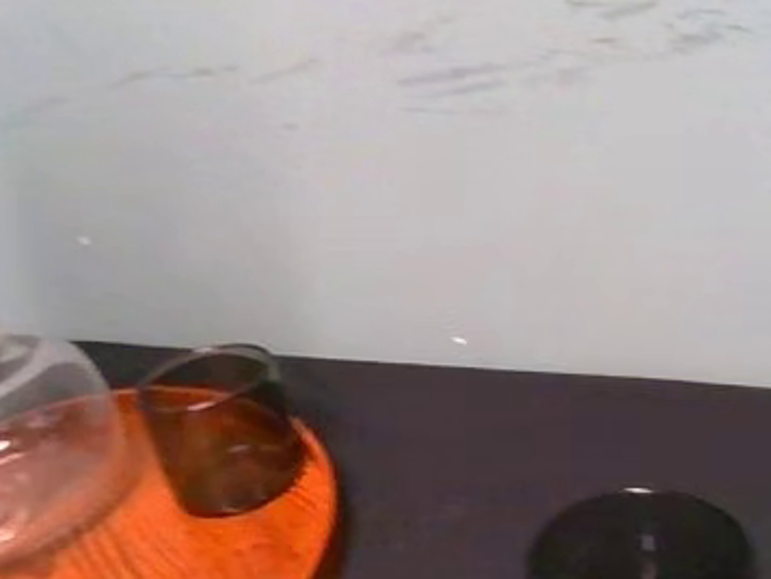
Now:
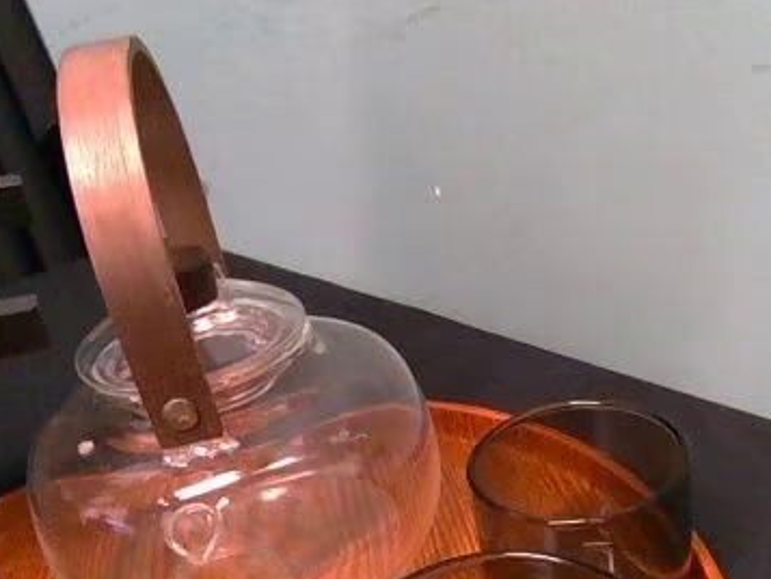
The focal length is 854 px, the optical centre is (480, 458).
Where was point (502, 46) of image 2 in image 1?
[113, 125]
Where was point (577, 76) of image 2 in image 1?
[174, 142]
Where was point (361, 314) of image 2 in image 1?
hidden
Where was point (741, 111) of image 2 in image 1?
[287, 155]
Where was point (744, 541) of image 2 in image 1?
[340, 429]
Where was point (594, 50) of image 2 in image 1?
[182, 123]
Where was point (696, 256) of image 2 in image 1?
[285, 257]
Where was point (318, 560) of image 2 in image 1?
[39, 481]
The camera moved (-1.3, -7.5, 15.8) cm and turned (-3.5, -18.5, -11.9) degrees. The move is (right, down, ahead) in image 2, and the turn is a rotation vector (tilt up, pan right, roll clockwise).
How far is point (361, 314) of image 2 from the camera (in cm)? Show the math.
Match in image 1: hidden, so can't triangulate
Depth by eye ~ 56.5 cm
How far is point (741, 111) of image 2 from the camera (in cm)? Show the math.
Match in image 1: (287, 155)
Lens distortion: small
Without the rotation = (287, 155) rotated by (3.5, 18.5, 11.9) degrees = (636, 92)
Parallax in x = 636 - 741 = -105 px
Pixels from centre = 636 - 480 = 156 px
Depth = (focal length * move right - pixels from centre * move ahead) / parallax = (854 * (-1.3) - 156 * 15.8) / (-105) = (-1110.2 - 2464.8) / (-105) = -3575 / (-105) = 34.0 cm
